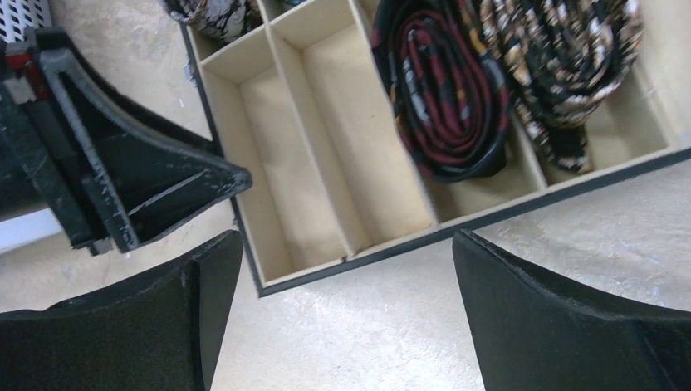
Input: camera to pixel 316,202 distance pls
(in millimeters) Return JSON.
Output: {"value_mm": 271}
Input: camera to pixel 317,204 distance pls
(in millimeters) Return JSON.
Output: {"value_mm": 271}
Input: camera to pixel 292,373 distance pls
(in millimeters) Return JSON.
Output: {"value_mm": 279}
